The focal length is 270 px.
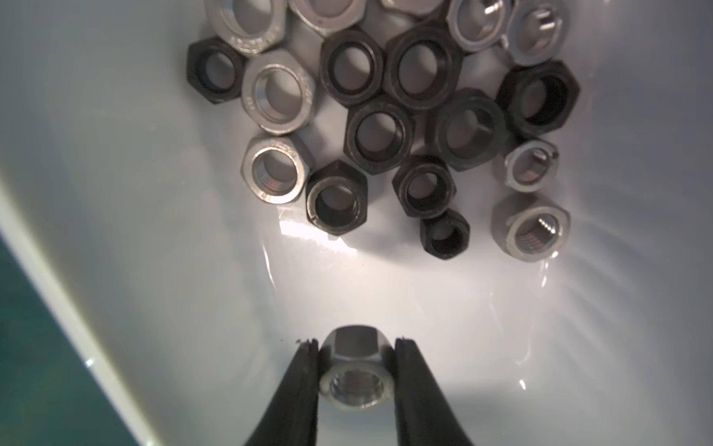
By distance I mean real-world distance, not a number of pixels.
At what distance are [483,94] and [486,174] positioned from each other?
0.099 ft

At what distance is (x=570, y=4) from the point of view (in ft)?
0.288

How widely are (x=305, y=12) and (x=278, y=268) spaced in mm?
95

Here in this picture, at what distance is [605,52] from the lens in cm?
9.4

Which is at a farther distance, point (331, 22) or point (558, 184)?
point (558, 184)

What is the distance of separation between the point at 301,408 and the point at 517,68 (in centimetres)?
11.7

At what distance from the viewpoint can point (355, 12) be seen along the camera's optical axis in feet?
0.272

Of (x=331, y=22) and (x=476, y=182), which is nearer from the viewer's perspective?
(x=331, y=22)

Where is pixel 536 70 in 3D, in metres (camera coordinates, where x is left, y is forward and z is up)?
(-0.060, 0.092, 0.047)

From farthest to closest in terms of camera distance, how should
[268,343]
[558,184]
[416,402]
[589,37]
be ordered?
[268,343] → [558,184] → [589,37] → [416,402]

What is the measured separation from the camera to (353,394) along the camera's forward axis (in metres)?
0.091

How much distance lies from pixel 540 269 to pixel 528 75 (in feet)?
0.268

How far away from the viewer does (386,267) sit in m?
0.128

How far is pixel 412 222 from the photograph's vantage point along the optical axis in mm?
119

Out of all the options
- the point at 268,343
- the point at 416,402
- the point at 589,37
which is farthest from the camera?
the point at 268,343

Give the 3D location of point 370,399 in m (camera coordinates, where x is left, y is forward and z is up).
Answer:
(-0.004, 0.090, -0.053)

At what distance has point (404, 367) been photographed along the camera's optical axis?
8.0 cm

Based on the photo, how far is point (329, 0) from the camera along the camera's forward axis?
0.277ft

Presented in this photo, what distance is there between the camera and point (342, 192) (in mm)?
111

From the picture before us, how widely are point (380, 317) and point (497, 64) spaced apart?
0.112 m

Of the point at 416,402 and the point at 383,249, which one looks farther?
the point at 383,249

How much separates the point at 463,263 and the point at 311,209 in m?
0.073

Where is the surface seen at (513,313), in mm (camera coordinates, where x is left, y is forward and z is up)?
(-78, 141, -42)
